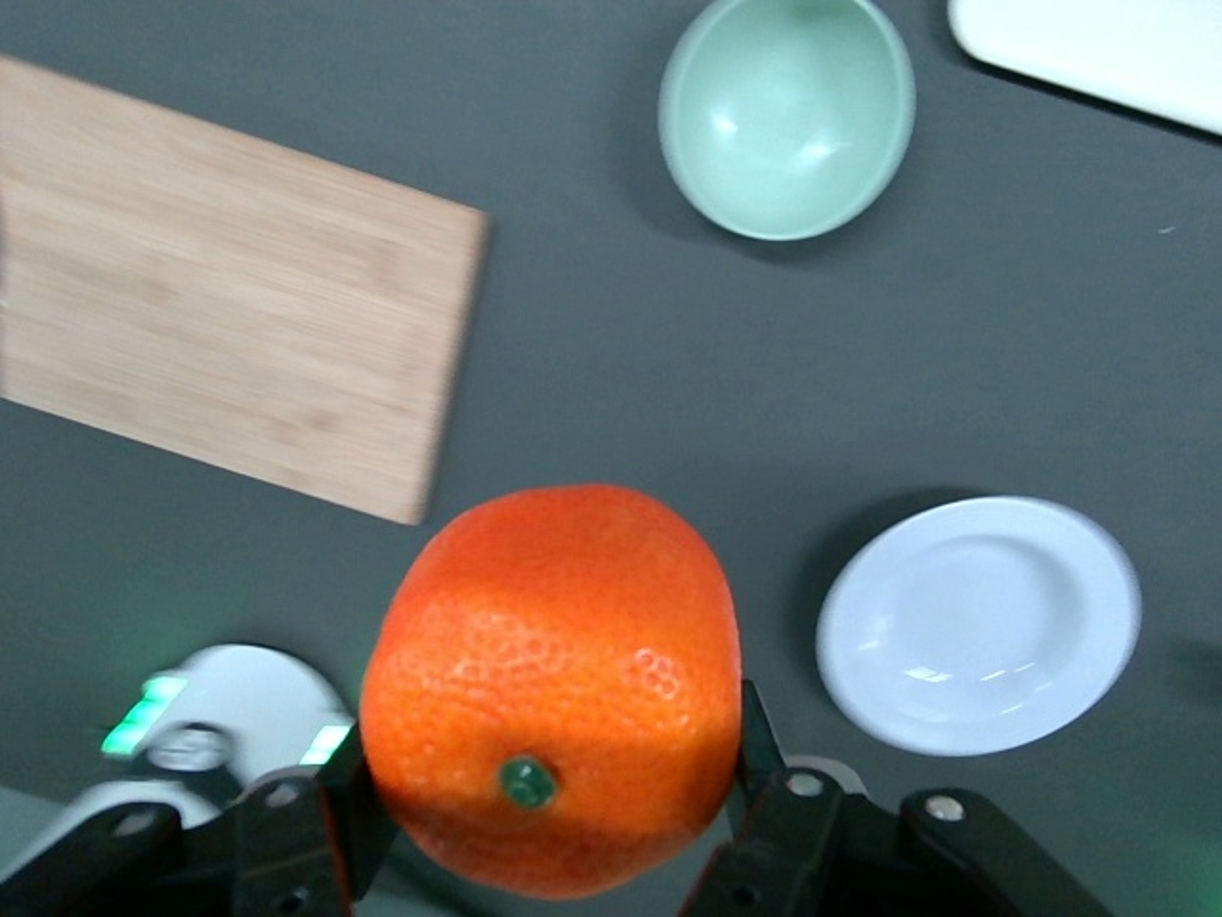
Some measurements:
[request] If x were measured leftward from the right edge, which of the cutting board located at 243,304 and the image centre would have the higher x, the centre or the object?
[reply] The object
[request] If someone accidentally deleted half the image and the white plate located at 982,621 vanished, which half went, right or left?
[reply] Right
